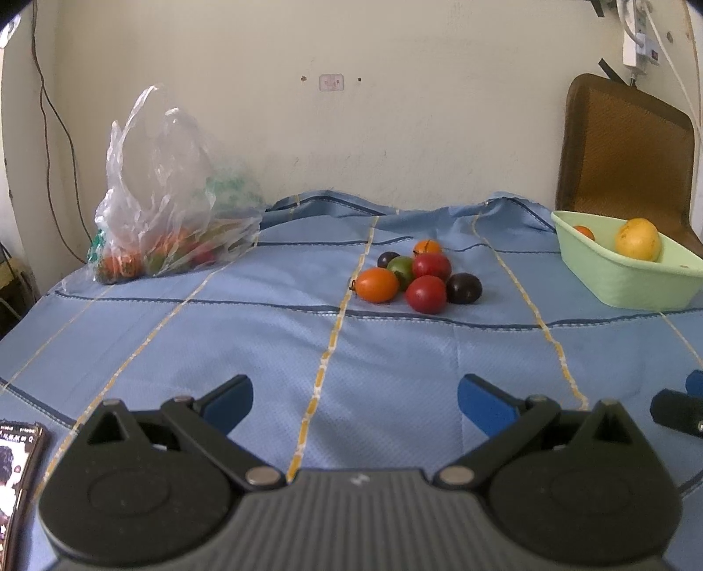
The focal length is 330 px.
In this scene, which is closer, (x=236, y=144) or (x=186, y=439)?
(x=186, y=439)

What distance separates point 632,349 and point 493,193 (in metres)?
0.325

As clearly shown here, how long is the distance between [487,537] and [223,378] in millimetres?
183

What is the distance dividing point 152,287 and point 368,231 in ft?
0.874

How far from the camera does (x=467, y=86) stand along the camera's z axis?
0.362m

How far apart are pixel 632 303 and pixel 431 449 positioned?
239mm

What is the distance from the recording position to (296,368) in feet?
0.643

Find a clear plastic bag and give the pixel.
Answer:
(167,198)

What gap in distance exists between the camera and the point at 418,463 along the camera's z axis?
0.445 feet

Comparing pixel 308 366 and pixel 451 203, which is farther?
pixel 451 203

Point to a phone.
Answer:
[20, 475]

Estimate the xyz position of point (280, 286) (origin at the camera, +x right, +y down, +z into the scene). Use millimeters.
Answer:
(-72, -14, 289)

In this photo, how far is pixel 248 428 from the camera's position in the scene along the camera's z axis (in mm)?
156

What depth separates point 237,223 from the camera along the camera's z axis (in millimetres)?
381

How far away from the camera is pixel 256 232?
16.13 inches

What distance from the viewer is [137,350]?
0.700 ft

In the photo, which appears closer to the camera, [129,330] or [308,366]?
[308,366]

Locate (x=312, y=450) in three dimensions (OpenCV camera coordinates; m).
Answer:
(-0.023, 0.071, 0.145)

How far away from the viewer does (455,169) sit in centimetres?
42.9

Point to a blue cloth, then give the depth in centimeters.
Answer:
(396, 352), 20.6 centimeters
